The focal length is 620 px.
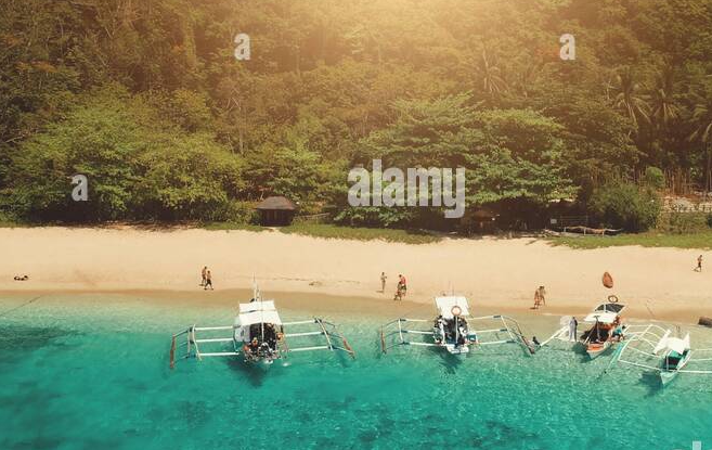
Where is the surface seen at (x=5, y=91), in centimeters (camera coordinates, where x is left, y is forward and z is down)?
(3072, 5836, -1175)

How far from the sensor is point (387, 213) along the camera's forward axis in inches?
1883

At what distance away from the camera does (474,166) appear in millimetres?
47893

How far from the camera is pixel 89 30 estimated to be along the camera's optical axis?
2808 inches

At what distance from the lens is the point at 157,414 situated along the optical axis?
2472 cm

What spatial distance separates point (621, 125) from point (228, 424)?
140ft

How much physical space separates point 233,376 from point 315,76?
49.2 metres

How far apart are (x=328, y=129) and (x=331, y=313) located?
30341 millimetres

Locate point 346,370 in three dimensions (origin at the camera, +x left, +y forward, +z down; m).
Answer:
(0.36, 28.32, 6.61)

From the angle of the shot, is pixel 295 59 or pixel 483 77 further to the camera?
pixel 295 59

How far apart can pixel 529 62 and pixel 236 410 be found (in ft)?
195

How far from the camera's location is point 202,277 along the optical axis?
4143 cm

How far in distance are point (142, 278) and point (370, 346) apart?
18.5 metres

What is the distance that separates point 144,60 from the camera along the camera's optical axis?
6886cm

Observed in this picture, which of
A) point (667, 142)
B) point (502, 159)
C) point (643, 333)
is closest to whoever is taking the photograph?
point (643, 333)

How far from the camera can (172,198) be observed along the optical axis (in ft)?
160

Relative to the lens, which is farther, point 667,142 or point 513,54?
point 513,54

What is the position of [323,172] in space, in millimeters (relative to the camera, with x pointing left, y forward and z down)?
(2510, 52077, -4267)

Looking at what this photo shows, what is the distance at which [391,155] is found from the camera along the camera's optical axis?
5017 cm

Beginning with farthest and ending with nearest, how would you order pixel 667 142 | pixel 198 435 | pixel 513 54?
pixel 513 54, pixel 667 142, pixel 198 435

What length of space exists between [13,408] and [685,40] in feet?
258

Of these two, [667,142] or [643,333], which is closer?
[643,333]

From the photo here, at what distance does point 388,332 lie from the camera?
32.7 meters
